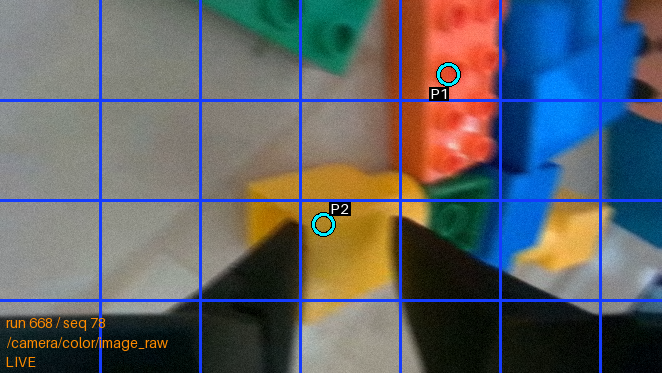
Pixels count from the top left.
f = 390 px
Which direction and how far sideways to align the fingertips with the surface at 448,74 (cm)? right by 3.2 cm
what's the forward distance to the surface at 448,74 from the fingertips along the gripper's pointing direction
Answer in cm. 2.2 cm
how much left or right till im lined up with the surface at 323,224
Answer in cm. left by 0.6 cm
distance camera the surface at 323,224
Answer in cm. 9.6 cm
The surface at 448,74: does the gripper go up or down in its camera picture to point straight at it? up
